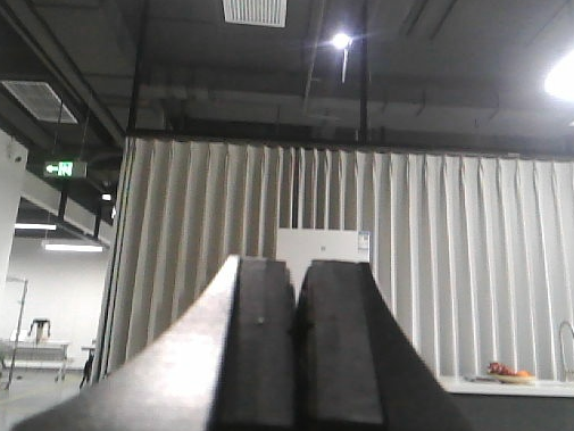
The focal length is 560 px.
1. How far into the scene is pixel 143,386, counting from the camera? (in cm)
about 7.5 centimeters
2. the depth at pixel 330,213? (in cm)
about 425.9 centimeters
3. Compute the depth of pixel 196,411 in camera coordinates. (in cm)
about 7.1 centimeters
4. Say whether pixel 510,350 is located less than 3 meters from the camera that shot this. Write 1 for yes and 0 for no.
0
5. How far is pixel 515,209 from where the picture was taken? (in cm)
about 420.1 centimeters
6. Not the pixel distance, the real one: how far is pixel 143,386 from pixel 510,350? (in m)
about 4.317 meters
